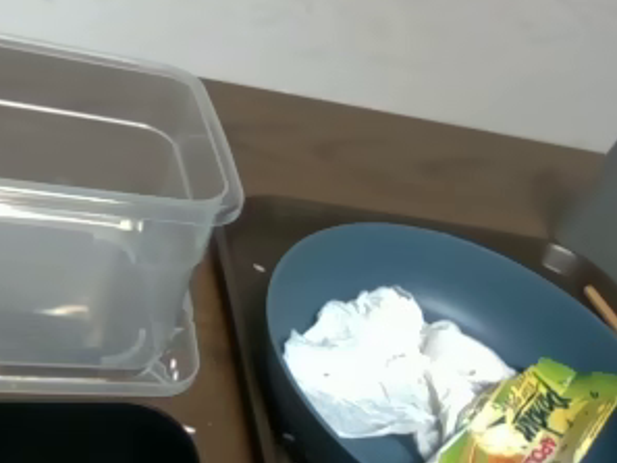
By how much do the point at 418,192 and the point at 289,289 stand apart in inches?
10.01

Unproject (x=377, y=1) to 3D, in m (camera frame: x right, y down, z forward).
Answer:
(0.057, -0.201, 0.623)

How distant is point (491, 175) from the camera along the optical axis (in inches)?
25.15

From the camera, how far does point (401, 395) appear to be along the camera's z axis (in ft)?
1.060

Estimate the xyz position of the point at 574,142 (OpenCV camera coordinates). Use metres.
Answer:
(0.282, -0.094, 0.773)

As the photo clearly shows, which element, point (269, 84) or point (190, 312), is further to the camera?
point (269, 84)

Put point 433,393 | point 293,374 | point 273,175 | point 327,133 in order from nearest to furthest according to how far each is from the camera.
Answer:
1. point 293,374
2. point 433,393
3. point 273,175
4. point 327,133

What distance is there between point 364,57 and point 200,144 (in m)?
0.373

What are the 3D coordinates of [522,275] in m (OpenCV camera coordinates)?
(0.119, 0.026, 0.396)

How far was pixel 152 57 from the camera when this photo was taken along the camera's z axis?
0.592 meters

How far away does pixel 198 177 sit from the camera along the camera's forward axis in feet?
0.994

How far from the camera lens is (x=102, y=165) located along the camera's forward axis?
1.134 feet

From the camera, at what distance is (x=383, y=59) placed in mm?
656

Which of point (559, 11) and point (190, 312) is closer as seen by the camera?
point (190, 312)

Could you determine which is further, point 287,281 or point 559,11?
point 559,11

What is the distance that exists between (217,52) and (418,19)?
0.608 ft

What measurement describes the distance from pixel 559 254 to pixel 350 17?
0.274 m

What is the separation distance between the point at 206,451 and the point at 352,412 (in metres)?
0.070

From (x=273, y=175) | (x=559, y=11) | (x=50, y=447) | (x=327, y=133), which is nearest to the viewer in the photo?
(x=50, y=447)

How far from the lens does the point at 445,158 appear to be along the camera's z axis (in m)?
0.637

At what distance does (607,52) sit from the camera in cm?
72.0

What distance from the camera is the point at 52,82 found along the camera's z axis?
0.323 meters

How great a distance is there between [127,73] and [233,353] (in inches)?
5.83
